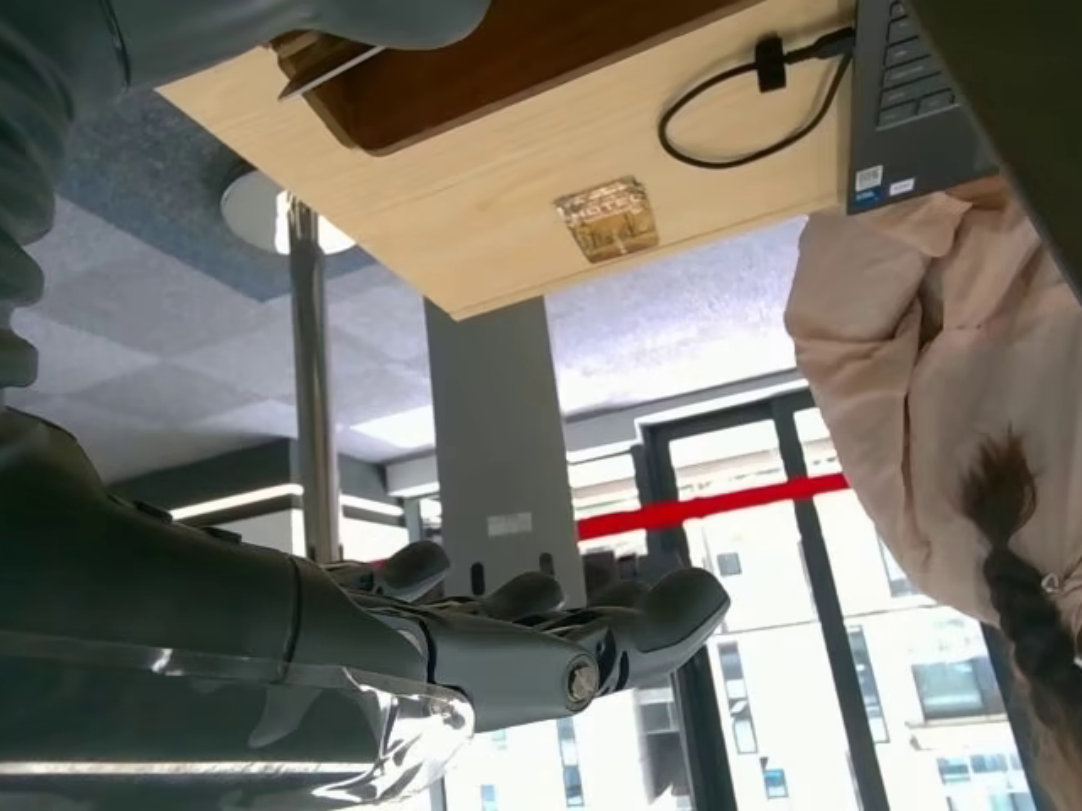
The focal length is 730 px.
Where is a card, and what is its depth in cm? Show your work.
Position in the image: (607, 220)
Edge pixels: (571, 234), (651, 208)
Span in pixels = √((651 − 571)² + (234 − 208)²) = 84 px
Actual span ≈ 5.8 cm
Distance = focal length × actual span ÷ span in pixels = 730 × 5.8 ÷ 84 = 50.4 cm
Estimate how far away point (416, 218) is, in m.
0.48
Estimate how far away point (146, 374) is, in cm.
241.6
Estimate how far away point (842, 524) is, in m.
3.25
